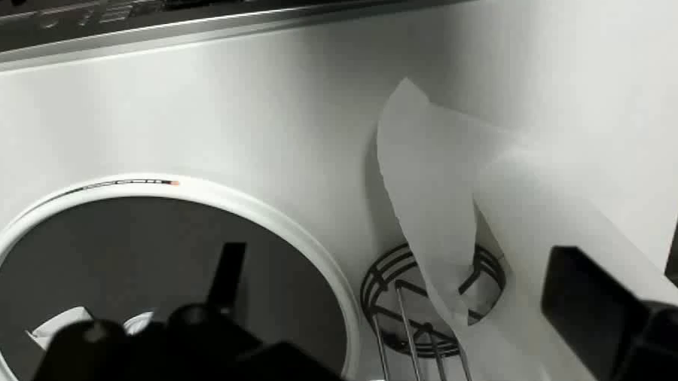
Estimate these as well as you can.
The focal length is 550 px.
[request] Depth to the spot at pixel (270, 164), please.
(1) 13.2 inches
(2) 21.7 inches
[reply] 2
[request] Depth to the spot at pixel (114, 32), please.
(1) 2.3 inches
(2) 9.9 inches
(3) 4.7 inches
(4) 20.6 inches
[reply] 4
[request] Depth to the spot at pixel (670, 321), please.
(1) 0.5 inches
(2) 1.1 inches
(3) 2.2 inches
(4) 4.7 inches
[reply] 4
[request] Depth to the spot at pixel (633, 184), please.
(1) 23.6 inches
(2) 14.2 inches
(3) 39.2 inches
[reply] 1
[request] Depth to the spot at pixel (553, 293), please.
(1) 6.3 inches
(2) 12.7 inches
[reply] 1
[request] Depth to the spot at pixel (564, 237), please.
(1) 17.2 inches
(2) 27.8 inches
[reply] 1
